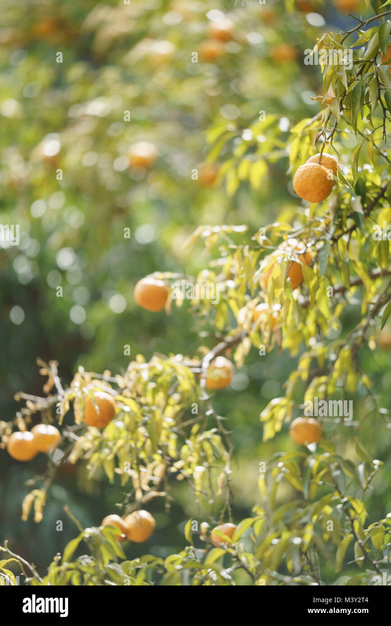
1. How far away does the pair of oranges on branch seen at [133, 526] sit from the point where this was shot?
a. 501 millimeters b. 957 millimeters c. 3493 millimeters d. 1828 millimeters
d
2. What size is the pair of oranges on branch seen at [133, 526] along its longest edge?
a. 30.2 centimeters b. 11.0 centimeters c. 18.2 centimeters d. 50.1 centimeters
b
